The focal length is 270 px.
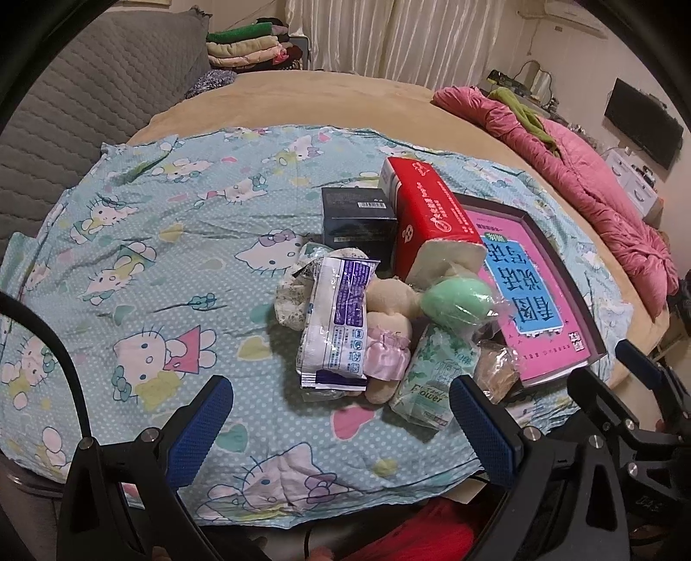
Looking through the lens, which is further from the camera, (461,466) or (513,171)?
(513,171)

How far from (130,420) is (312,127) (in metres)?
0.63

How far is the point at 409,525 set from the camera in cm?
27.1

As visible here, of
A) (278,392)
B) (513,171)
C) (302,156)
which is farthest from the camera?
(513,171)

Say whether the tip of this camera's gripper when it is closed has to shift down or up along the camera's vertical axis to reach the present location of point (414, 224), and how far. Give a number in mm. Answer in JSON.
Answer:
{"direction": "up", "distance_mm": 106}

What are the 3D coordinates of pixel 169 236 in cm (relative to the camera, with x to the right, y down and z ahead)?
(-22.5, -8.5, 28.4)

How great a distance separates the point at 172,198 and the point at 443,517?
2.056ft

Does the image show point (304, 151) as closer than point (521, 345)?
No

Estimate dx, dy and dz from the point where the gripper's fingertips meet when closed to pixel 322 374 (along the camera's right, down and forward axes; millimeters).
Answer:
(-14, 16, 50)

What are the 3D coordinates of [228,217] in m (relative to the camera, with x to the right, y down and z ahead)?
(-0.153, -0.112, 0.317)

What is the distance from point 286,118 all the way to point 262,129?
0.345 ft

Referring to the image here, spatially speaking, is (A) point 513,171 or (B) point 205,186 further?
(A) point 513,171

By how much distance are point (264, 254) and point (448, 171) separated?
0.44 m

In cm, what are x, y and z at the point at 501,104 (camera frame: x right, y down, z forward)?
(66.6, -83.1, 72.8)

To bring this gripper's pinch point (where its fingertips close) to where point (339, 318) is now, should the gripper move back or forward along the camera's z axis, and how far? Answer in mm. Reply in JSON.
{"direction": "forward", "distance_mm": 56}

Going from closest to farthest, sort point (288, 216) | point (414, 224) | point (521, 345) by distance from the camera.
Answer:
point (414, 224), point (521, 345), point (288, 216)

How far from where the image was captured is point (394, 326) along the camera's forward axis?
203mm

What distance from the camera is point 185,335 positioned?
21.6 cm

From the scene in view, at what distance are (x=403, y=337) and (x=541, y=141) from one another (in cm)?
110.9

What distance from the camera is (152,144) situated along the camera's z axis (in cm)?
42.1

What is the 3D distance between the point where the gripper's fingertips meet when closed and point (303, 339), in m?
0.06

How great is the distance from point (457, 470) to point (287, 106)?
0.89 meters

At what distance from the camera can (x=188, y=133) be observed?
475mm

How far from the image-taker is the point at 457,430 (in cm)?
20.1

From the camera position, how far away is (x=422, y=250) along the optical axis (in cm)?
21.9

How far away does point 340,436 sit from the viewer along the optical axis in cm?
18.9

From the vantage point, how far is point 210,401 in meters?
0.09
